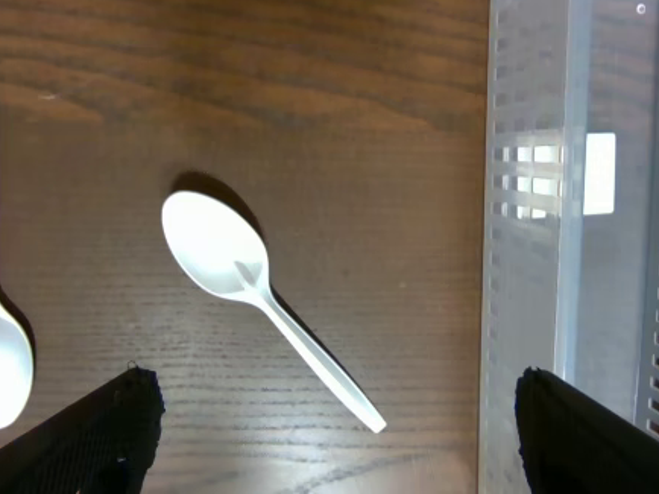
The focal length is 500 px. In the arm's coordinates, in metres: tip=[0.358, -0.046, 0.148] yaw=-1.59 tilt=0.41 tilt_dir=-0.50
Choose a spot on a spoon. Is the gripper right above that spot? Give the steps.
Spoon: pixel (216, 243)
Going straight down, the gripper lands at: (268, 260)
Gap right in the image: about -0.025 m
Gap up in the image: about 0.009 m
Image right, in the arm's axes = (cos(yaw), sin(yaw)) = (cos(-1.59), sin(-1.59)) = (-0.019, -1.000)
Image up, in the arm's axes = (-sin(yaw), cos(yaw)) = (1.000, -0.019)
Move = gap right * image right + gap up * image up = -0.025 * (-0.019, -1.000) + 0.009 * (1.000, -0.019) = (0.009, 0.025) m
Goal = tip + move = (0.358, -0.046) + (0.009, 0.025) = (0.367, -0.021) m
Distance to move = sqrt(0.009^2 + 0.025^2) = 0.027 m
Lined up (within 0.02 m)? 0.027 >= 0.02, so no
